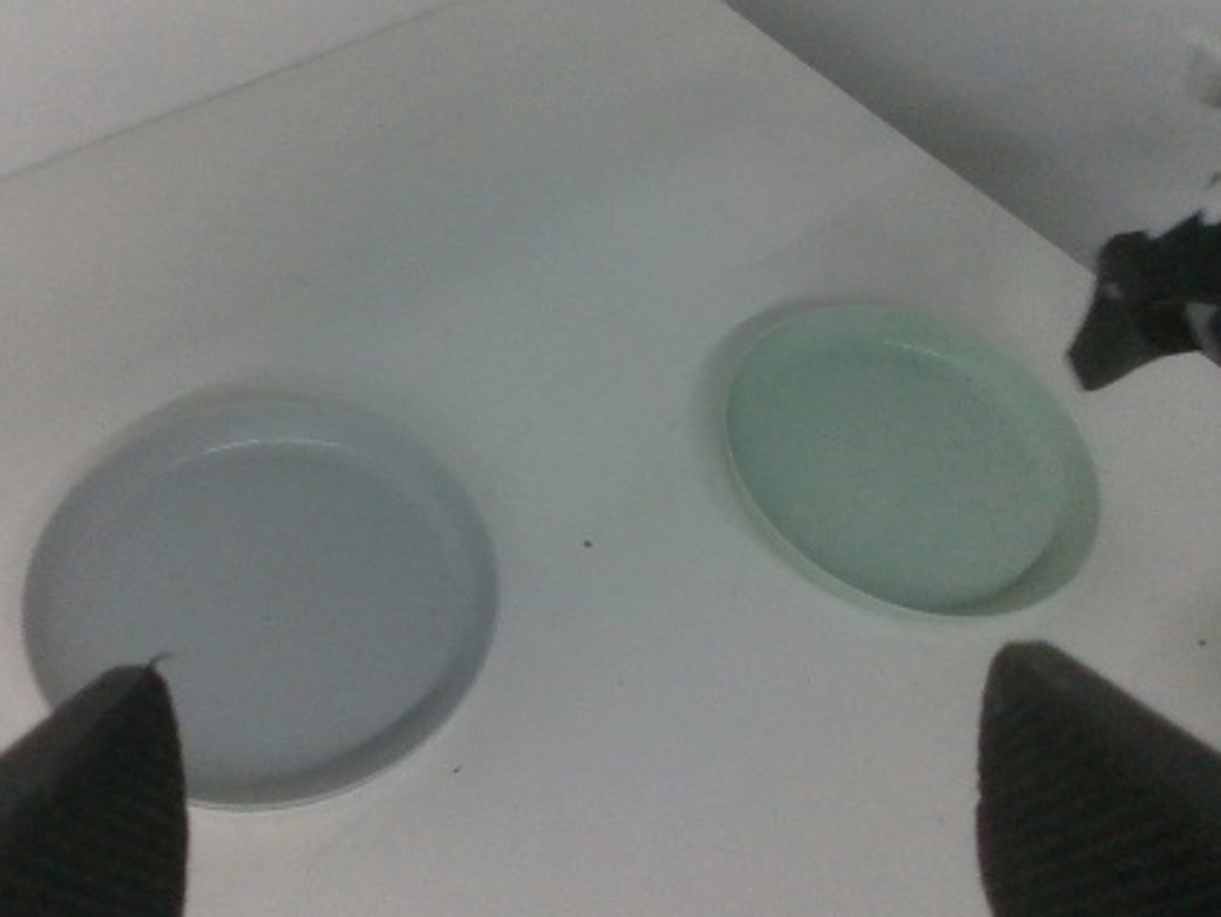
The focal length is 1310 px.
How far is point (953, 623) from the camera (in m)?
0.586
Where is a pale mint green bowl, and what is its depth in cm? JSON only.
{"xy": [915, 455], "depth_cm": 65.1}
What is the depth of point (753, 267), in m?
0.720
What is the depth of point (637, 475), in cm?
62.1
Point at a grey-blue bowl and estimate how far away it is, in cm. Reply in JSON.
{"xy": [261, 591], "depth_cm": 55.3}
